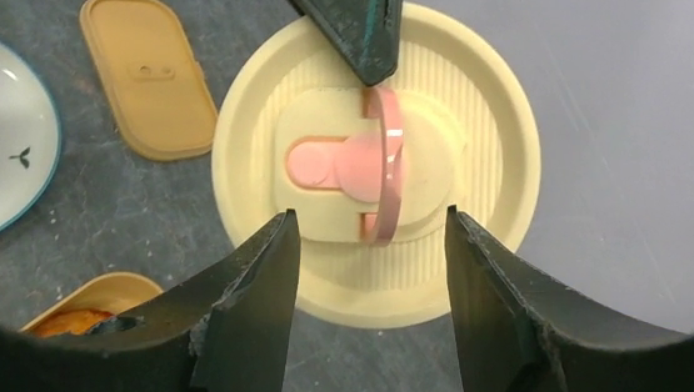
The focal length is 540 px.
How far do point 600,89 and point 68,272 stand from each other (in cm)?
52.0

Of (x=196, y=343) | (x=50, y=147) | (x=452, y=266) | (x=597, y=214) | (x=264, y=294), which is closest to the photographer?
(x=196, y=343)

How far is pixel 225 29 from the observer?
63.1 centimetres

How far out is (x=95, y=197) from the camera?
1.522 feet

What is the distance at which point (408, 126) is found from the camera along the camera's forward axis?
186 mm

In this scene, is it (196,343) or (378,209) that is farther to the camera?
(378,209)

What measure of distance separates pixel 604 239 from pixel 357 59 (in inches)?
18.47

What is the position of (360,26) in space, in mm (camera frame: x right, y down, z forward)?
(5, -56, 175)

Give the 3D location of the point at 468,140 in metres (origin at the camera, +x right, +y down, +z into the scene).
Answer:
(0.043, -0.020, 0.189)

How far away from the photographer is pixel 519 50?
0.606 meters

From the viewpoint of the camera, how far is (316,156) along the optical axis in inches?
7.42

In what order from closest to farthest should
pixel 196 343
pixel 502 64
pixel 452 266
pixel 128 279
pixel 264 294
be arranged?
pixel 196 343 → pixel 264 294 → pixel 452 266 → pixel 502 64 → pixel 128 279

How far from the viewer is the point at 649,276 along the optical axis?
52.2cm

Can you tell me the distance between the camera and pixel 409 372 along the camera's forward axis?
1.912ft

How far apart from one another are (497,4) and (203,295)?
62.1 cm

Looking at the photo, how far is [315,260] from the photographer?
0.651 ft

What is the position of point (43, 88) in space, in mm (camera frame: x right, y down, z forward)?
(-249, -89, 452)

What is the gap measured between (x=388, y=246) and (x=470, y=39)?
0.078m

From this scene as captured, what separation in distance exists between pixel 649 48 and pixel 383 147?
45.1 cm

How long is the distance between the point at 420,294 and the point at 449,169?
0.045 m

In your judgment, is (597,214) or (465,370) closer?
(465,370)

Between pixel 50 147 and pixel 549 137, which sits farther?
pixel 549 137

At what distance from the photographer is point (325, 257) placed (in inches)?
7.79
